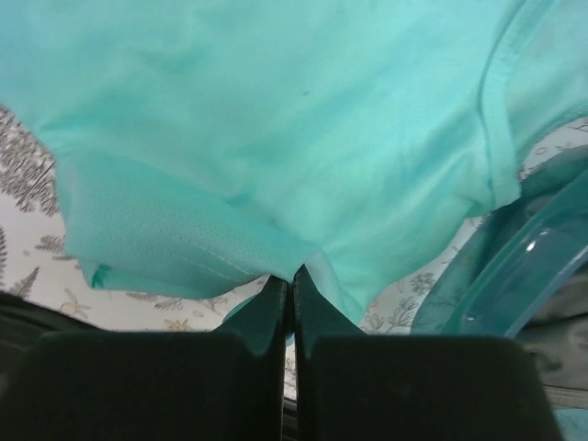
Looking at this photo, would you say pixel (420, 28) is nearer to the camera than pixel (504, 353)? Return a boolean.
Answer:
false
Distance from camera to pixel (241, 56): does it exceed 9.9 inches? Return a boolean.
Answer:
false
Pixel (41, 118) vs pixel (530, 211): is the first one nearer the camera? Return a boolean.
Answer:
true
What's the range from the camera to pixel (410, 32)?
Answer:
The estimated depth of pixel (410, 32) from the camera is 7.3 inches.
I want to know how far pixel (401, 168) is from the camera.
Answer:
Pixel (401, 168) has a depth from the camera of 8.3 inches.
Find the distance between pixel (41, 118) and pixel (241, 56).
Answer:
The actual distance between pixel (41, 118) and pixel (241, 56) is close to 3.9 inches.
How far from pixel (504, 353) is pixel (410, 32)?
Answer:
Pixel (504, 353) lies at a distance from pixel (410, 32) of about 7.7 inches.
